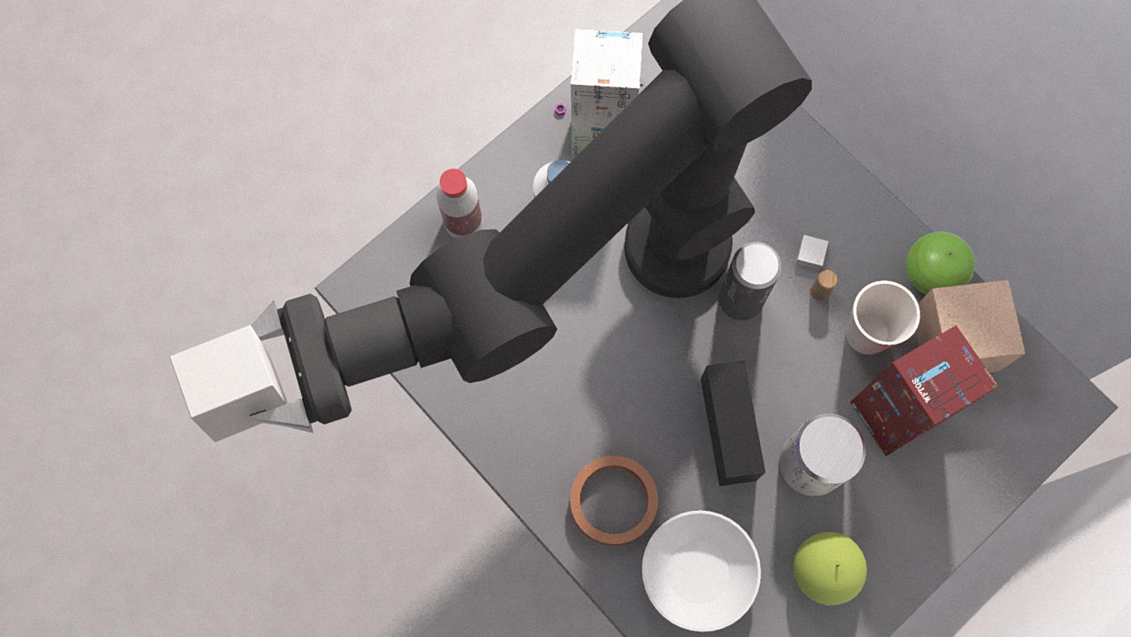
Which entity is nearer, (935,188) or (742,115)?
(742,115)

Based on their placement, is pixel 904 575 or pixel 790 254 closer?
pixel 904 575

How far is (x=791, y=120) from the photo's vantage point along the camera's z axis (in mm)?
1467

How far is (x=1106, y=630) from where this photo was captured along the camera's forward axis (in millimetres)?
982

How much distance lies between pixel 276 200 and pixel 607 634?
101.6 cm

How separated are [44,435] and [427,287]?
1.399 metres

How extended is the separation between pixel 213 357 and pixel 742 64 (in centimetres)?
50.1

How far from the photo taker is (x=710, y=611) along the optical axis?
1299 millimetres

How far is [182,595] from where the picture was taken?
208.0cm

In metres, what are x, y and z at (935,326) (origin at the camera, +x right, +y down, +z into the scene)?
(0.410, 0.009, 1.324)

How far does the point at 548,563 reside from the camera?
208.8cm

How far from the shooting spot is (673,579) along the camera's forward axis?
1.316 m

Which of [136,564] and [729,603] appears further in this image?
[136,564]

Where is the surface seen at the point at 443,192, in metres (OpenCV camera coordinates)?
(-0.134, -0.139, 1.318)

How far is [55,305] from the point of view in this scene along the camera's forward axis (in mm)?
2225

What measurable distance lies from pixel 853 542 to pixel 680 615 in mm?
201

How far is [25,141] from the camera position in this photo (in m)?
2.316

